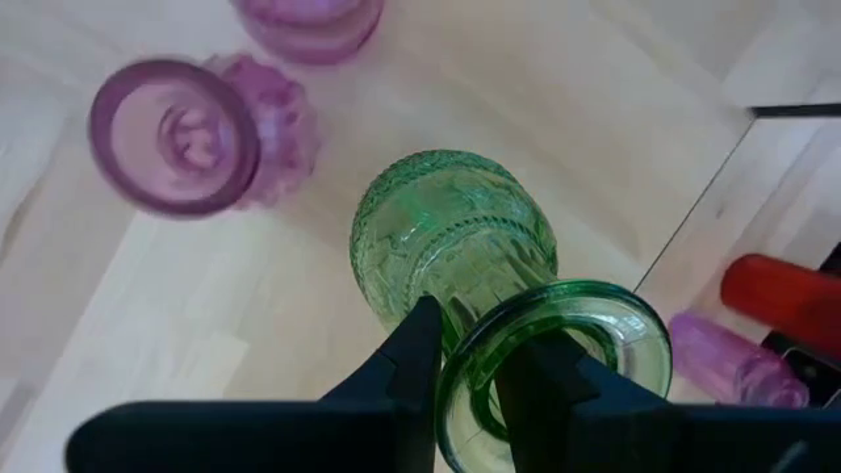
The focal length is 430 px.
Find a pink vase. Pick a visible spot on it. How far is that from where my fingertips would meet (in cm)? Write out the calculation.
Where the fingertips would meet: at (463, 315), depth ≈ 11.0 cm
Pink vase: at (313, 32), depth ≈ 19.3 cm
Forward = object depth − fingertip depth = 19.3 − 11.0 = 8.3 cm
Right of the fingertips ≈ -6.1 cm
Down from the fingertips ≈ -11.4 cm
Distance = √(forward² + right² + down²) = √(8.3² + (-6.1)² + (-11.4)²) = 15.4 cm
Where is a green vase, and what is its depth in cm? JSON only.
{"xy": [454, 238], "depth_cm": 12.4}
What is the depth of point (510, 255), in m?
0.115
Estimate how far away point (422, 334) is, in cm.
8.2
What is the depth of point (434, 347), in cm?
7.7
